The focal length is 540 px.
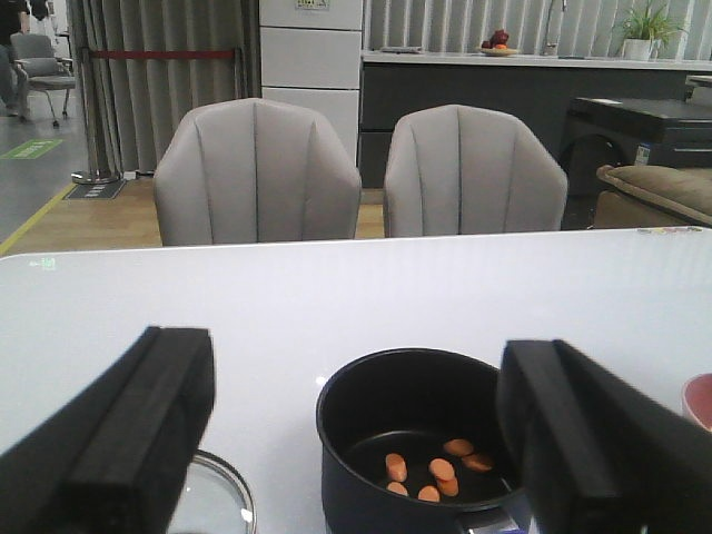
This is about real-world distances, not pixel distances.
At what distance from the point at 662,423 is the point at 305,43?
3.251 m

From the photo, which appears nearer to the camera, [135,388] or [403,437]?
[135,388]

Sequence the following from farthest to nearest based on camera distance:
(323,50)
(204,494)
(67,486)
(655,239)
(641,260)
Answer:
1. (323,50)
2. (655,239)
3. (641,260)
4. (204,494)
5. (67,486)

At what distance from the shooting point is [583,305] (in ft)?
2.489

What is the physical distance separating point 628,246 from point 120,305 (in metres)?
0.827

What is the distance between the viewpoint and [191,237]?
1.294 m

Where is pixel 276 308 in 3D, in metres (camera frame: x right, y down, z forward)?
(-0.106, 0.088, 0.718)

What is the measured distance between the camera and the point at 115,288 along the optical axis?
2.467 ft

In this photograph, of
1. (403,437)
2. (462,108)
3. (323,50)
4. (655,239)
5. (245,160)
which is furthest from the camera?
(323,50)

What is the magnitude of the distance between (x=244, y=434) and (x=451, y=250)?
0.521 metres

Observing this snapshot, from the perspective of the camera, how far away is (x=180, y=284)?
770mm

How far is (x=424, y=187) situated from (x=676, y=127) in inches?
42.50

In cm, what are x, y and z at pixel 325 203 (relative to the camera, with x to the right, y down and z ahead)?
(-7.8, -9.7, 134.6)

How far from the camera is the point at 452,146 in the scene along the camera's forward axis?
1.438 m

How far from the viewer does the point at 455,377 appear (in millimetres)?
467

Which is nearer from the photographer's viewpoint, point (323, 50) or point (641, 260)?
point (641, 260)

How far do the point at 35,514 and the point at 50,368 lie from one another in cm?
59.9

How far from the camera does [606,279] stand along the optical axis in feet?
2.747

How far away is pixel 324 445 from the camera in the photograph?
1.212 ft

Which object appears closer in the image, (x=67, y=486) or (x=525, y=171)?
(x=67, y=486)

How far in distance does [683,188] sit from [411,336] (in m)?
1.342

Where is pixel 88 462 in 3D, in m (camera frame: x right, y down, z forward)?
(-0.036, 0.029, 0.073)

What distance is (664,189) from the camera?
5.470ft
